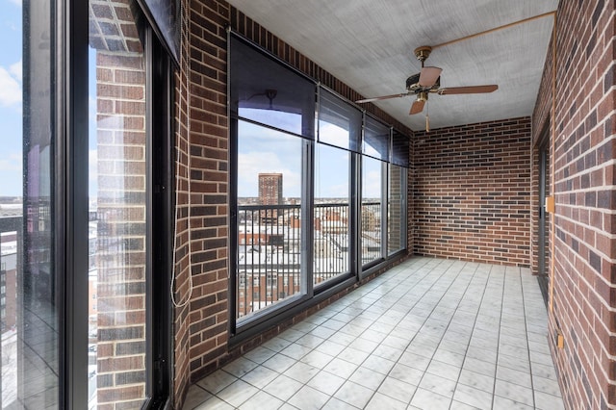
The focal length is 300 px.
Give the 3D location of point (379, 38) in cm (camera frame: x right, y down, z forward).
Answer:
(64, -149, 269)

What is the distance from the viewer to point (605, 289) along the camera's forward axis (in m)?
1.07

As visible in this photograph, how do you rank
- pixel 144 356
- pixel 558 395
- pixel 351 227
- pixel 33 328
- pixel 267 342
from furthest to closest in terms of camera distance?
pixel 351 227
pixel 267 342
pixel 558 395
pixel 144 356
pixel 33 328

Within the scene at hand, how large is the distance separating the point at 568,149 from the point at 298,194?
2225mm

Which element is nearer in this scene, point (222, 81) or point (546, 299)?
point (222, 81)

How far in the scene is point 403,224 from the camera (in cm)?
614

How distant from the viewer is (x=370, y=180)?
16.2ft

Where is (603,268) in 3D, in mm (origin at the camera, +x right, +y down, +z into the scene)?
(1084, 231, 1100)

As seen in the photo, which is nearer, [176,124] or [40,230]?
[40,230]

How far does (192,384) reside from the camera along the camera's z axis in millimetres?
2004

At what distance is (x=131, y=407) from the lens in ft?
4.81

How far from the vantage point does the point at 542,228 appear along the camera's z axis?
4.54m

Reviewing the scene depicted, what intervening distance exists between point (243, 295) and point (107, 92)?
82.1 inches

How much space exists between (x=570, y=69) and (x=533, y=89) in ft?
8.75

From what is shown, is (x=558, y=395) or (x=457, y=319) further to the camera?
(x=457, y=319)

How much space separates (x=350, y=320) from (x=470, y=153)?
4410 mm

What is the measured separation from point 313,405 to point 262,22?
2.83 metres

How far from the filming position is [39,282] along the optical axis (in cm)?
77

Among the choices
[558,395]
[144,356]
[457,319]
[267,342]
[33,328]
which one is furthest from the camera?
[457,319]

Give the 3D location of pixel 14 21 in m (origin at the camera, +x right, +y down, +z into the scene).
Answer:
(-0.65, -0.40, 0.66)

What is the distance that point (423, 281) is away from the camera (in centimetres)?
447

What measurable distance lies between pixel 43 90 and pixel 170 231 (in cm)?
104

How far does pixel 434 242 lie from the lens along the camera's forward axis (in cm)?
619
